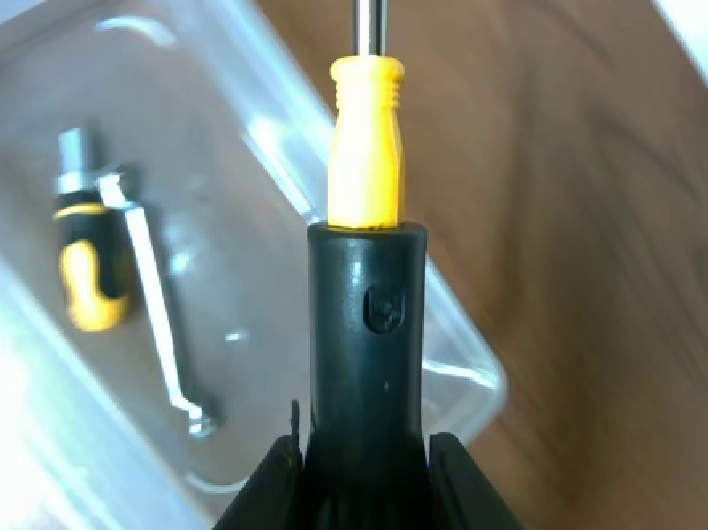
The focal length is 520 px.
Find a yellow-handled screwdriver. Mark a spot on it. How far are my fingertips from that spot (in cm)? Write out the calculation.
Where the fingertips would meet: at (360, 478), depth: about 9.5 cm
Yellow-handled screwdriver: at (93, 257), depth: about 27.3 cm
Ahead = object depth - fingertip depth = 27.3 - 9.5 = 17.8 cm
Right of the fingertips: about -14.1 cm
Down from the fingertips: about -5.0 cm
Total distance = sqrt(ahead^2 + right^2 + down^2) = sqrt(17.8^2 + (-14.1)^2 + (-5.0)^2) = 23.3 cm
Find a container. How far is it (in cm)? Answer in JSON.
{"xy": [24, 423], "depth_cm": 28.8}
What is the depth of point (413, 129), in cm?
35.0
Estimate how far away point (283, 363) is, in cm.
32.3
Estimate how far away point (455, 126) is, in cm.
35.7
